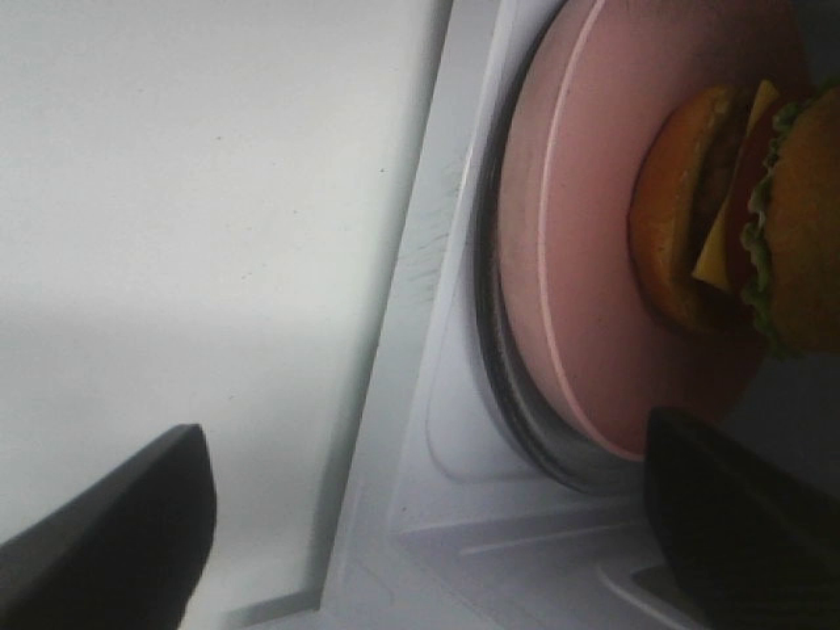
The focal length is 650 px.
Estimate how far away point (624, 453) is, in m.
0.24
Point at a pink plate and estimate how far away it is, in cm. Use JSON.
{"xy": [617, 62], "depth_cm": 25.1}
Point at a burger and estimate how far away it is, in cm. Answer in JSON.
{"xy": [733, 219], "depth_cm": 23.4}
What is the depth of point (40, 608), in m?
0.07
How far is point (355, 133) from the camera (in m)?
0.25
